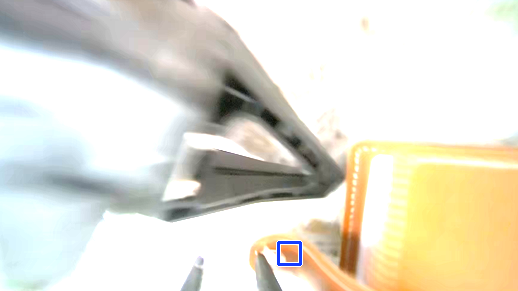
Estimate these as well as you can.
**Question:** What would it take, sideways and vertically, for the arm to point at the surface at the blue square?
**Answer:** Right by 3.0 cm, up by 0.0 cm.

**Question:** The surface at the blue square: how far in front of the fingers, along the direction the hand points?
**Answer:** 0.6 cm.

